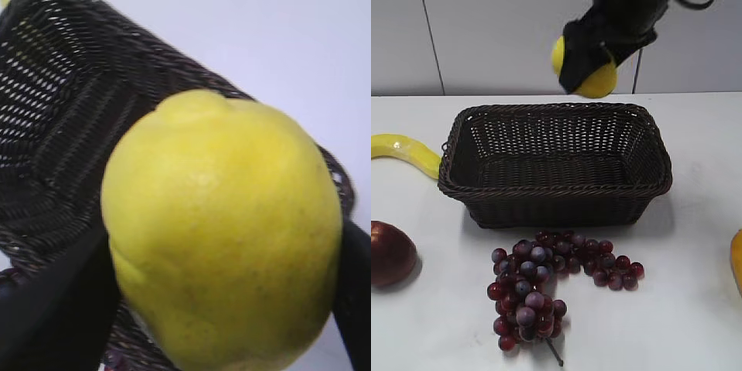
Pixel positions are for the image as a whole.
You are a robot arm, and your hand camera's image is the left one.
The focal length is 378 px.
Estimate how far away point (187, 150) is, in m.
0.085
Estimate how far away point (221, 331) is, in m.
0.092
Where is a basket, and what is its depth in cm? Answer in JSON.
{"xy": [51, 116], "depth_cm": 37.4}
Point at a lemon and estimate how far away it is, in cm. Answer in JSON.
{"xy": [221, 233], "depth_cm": 8.2}
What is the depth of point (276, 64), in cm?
35.2
